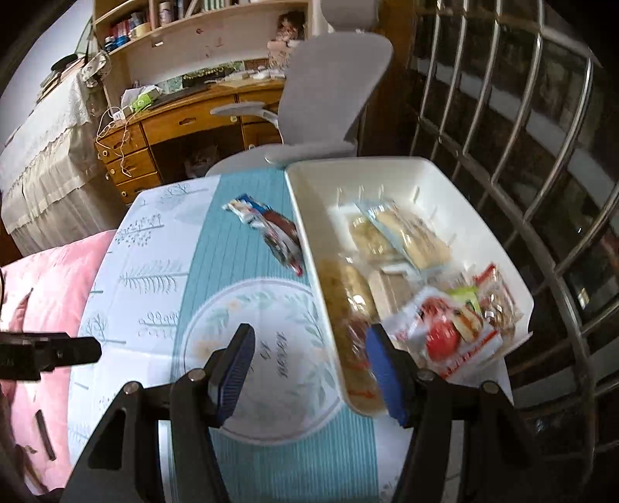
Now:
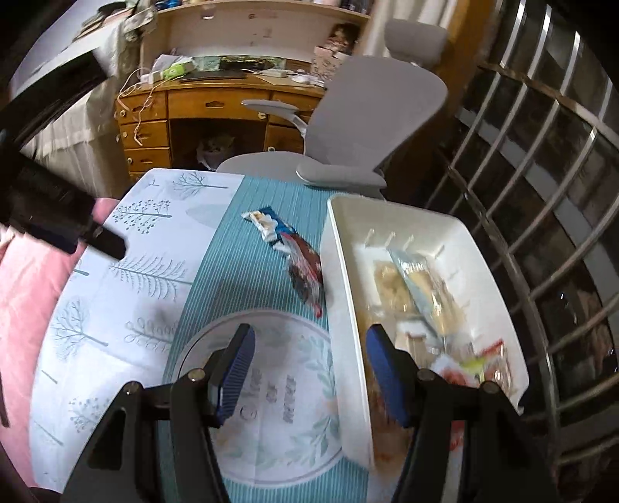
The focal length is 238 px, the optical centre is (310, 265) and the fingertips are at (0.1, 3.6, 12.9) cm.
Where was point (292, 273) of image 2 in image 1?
[267, 242]
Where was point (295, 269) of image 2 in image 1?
[268, 237]
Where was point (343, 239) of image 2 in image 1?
[304, 203]
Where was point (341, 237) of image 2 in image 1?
[298, 201]
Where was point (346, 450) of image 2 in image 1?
[345, 400]
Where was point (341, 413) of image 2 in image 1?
[333, 363]
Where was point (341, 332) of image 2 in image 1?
[316, 286]
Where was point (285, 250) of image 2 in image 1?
[262, 225]
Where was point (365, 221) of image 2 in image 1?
[329, 183]
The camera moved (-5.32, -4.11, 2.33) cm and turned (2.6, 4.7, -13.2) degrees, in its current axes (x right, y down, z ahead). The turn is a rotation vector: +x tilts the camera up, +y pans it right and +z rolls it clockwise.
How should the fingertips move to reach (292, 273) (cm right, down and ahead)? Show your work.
Match in image 1: (267, 242)
Lens distortion: small
Without the rotation = (267, 242) rotated by (-2.6, -4.7, 13.2) degrees = (252, 241)
Shift in x = 252 - 292 = -40 px
Pixels from centre = 252 - 310 = -58 px
Depth = (focal length * move right - pixels from centre * move ahead) / shift = (238 * (-5.32) - (-58) * 2.33) / (-40) = (-1266.16 - (-135.14)) / (-40) = -1131.02 / (-40) = 28.3 cm
Right of the camera = (x - centre x) * depth / focal length = (292 - 310) * 28.3 / 238 = -2.1 cm
Down from the camera = (y - centre y) * depth / focal length = (273 - 265) * 28.3 / 238 = 1.0 cm
Offset = (right, down, depth) - fingertips = (-2.1, 1.0, 28.3) - (0.1, 3.6, 12.9) = (-2.2, -2.6, 15.4) cm
Would closing now pinch that exact spot? no
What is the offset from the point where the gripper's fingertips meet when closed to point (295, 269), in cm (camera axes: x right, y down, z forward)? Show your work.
Match in image 1: (268, 237)
Lens distortion: small
Without the rotation = (268, 237) rotated by (-2.6, -4.7, 13.2) degrees = (254, 236)
Shift in x = 254 - 295 = -41 px
Pixels from centre = 254 - 310 = -56 px
Depth = (focal length * move right - pixels from centre * move ahead) / shift = (238 * (-5.32) - (-56) * 2.33) / (-41) = (-1266.16 - (-130.48)) / (-41) = -1135.68 / (-41) = 27.7 cm
Right of the camera = (x - centre x) * depth / focal length = (295 - 310) * 27.7 / 238 = -1.7 cm
Down from the camera = (y - centre y) * depth / focal length = (269 - 265) * 27.7 / 238 = 0.5 cm
Offset = (right, down, depth) - fingertips = (-1.7, 0.5, 27.7) - (0.1, 3.6, 12.9) = (-1.8, -3.1, 14.8) cm
Would closing now pinch that exact spot? no
